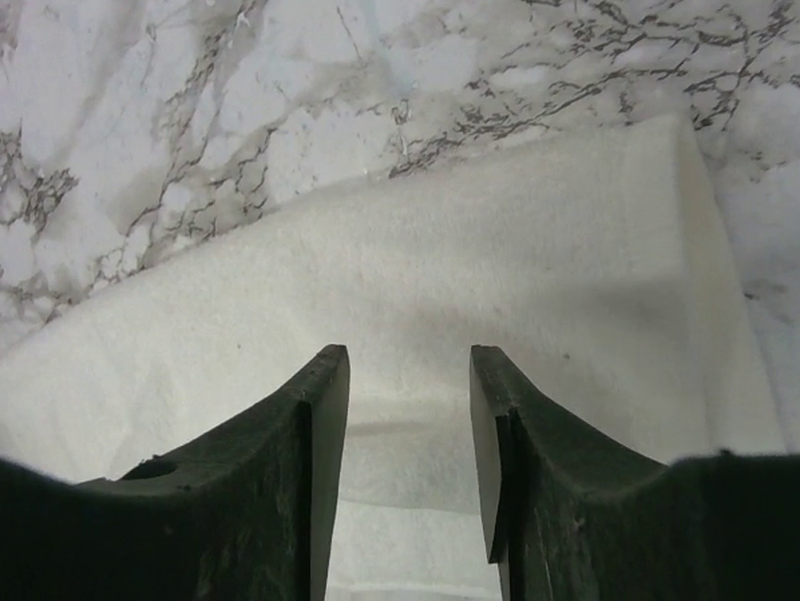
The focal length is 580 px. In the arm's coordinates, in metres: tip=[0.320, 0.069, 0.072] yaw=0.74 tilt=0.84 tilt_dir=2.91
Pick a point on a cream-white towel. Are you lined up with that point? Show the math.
Cream-white towel: pixel (545, 249)
Going straight down, the gripper lands at: (498, 310)
Error right in the picture ≈ 0.016 m
Error up in the picture ≈ 0.022 m
Picture right, in the arm's axes = (cos(yaw), sin(yaw)) = (cos(0.74), sin(0.74)) = (0.738, 0.674)
Picture up, in the arm's axes = (-sin(yaw), cos(yaw)) = (-0.674, 0.738)
Move = error right · picture right + error up · picture up = 0.016 · (0.738, 0.674) + 0.022 · (-0.674, 0.738) = (-0.003, 0.027) m
Goal = tip + move = (0.320, 0.069) + (-0.003, 0.027) = (0.317, 0.096) m
Distance to move = √((-0.003)² + 0.027²) = 0.027 m
Lined up (within 0.02 m)? 0.027 ≥ 0.02, so no
